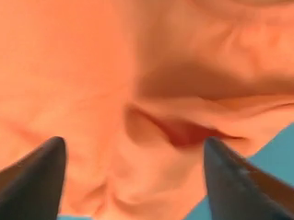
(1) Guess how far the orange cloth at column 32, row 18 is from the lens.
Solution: About 231 mm.
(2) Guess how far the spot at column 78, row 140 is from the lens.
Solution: About 284 mm.
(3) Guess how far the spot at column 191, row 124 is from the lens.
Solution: About 242 mm.
